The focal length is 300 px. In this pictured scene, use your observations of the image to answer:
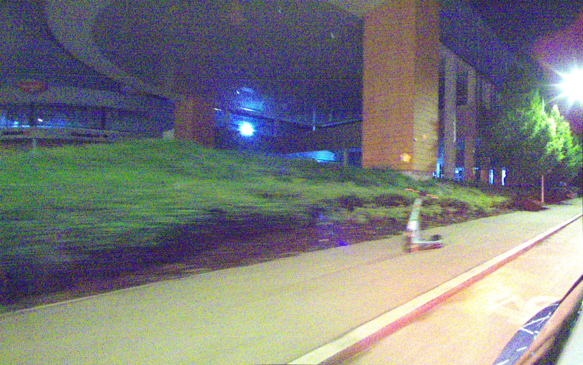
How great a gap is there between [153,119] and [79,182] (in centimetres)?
4601

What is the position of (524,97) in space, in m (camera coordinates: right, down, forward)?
(15.93, -5.29, 20.28)

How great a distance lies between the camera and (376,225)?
813 centimetres

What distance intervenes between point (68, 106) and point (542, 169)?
58.2 m

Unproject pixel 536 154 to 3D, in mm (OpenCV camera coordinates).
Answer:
(16205, -1567, 19594)

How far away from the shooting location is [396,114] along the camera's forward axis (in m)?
16.7

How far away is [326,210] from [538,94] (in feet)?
69.1

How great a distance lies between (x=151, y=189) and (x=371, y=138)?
1505 centimetres

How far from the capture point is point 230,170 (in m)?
9.02

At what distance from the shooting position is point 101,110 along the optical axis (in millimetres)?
42332

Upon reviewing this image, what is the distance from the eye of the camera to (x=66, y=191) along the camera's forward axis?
3578 mm

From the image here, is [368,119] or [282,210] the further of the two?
[368,119]

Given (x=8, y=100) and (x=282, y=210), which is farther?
(x=8, y=100)

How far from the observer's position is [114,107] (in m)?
42.8

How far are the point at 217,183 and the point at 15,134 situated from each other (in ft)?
164

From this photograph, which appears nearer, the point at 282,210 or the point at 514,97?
the point at 282,210

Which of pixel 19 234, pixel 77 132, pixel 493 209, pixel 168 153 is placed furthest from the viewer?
pixel 77 132

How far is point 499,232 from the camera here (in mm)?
8537

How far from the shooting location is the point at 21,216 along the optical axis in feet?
10.8

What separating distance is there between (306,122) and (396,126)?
119 feet

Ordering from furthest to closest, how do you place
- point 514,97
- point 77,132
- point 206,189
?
point 77,132 > point 514,97 > point 206,189

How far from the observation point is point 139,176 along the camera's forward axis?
5.27 m

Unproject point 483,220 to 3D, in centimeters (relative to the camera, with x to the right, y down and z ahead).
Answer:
(715, 147, 1102)
